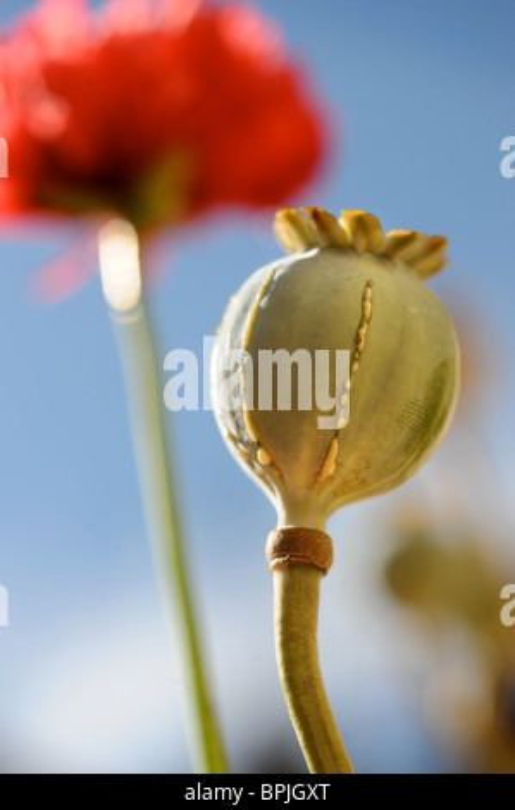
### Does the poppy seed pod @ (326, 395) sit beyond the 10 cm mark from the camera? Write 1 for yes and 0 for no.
1

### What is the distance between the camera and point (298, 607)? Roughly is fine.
26 cm

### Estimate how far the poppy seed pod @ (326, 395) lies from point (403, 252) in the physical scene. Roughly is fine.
4 cm

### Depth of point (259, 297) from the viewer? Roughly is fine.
27 cm

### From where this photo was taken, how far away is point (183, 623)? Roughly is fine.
26 cm

